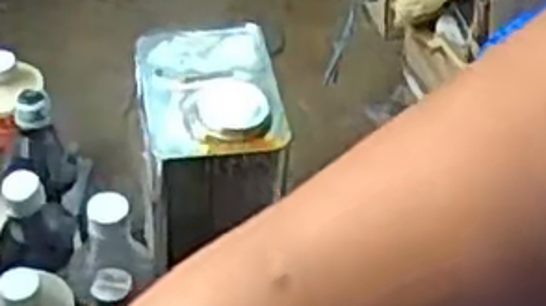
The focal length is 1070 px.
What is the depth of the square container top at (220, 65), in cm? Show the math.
Opposite edges: (136, 100), (278, 84)
Physical size ≈ 11.3 cm
Size in pixels = √((278 − 136)² + (100 − 84)²) = 143 px
Depth = focal length × physical size ÷ size in pixels = 1070 × 11.3 ÷ 143 = 84.6 cm
